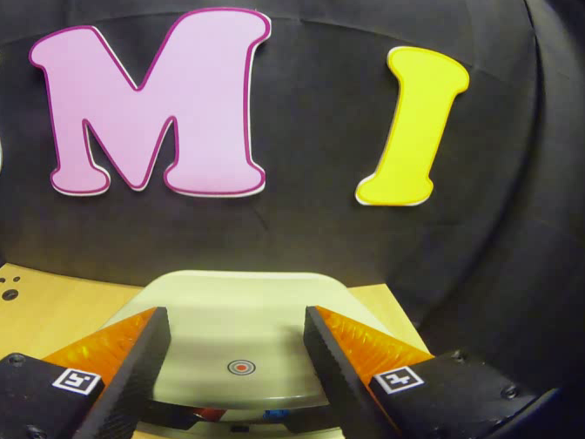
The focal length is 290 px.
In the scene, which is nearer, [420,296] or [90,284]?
[90,284]

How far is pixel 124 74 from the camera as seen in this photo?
260 millimetres

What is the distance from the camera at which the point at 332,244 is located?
506 millimetres

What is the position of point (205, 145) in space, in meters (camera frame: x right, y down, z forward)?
(-0.114, -0.112, 0.347)

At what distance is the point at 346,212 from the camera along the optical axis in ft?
1.522

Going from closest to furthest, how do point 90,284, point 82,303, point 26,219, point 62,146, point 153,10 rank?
point 153,10 < point 62,146 < point 26,219 < point 82,303 < point 90,284

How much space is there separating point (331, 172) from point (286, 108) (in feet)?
0.419

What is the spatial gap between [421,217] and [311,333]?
0.437 m

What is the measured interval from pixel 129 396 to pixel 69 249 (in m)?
0.536

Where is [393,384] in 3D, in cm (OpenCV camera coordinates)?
(3.6, 6.1, 7.2)

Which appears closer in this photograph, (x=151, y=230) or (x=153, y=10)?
(x=153, y=10)

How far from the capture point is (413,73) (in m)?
0.327

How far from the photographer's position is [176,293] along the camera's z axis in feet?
0.765

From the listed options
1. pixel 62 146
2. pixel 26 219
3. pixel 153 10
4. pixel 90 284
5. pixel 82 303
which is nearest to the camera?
pixel 153 10

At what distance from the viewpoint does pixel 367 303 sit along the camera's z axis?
58.8cm

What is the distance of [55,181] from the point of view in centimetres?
32.9

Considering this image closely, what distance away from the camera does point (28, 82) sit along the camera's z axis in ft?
0.717

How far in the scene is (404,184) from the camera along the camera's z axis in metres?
0.447

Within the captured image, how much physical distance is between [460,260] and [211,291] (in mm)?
622

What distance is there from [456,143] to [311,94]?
0.280 meters

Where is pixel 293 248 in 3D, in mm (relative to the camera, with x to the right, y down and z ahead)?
(3, 59, 498)

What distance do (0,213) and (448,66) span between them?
34.89 inches

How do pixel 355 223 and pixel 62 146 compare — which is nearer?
pixel 62 146
